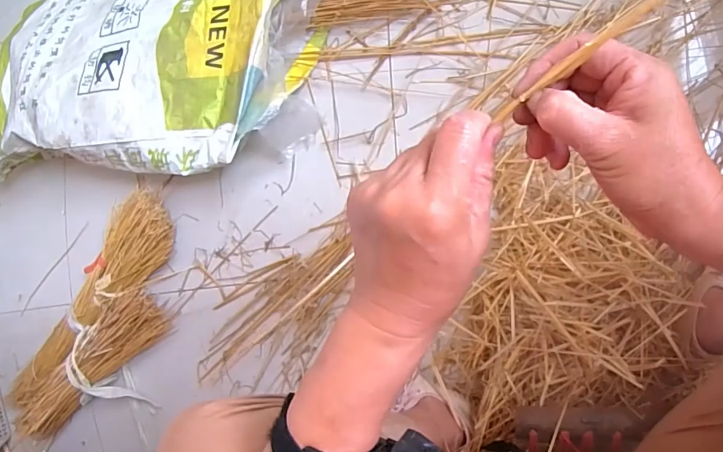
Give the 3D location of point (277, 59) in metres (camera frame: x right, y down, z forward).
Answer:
(-0.137, -0.253, 0.719)

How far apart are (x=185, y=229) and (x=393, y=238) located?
2.277 ft

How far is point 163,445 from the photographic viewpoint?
344mm

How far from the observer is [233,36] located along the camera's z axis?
2.381ft

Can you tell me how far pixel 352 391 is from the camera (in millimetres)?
261

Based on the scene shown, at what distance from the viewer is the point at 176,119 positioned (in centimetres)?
74.3

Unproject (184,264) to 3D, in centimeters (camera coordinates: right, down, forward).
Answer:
(-31.9, 5.9, 83.9)

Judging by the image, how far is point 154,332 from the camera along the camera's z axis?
0.81m

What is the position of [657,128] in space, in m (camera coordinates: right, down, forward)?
(0.132, -0.049, 0.193)

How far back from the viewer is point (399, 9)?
0.71m

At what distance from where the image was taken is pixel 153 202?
0.81 metres

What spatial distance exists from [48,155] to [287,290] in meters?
0.74

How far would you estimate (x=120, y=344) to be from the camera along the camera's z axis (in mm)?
806

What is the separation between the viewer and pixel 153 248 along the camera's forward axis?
0.81 meters
